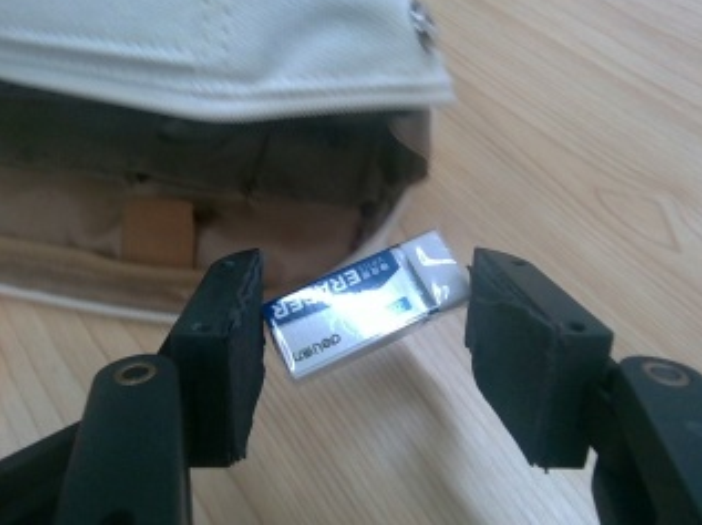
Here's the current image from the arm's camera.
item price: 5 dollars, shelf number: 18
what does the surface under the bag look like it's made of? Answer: light-coloured wood
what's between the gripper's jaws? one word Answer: eraser
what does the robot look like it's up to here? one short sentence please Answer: it seems to be moving a small item into or out of an open bag.
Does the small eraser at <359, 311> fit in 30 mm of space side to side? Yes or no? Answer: Yes.
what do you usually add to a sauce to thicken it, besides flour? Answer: cornstarch
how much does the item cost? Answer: 5 dollars
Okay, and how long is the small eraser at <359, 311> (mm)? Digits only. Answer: 38
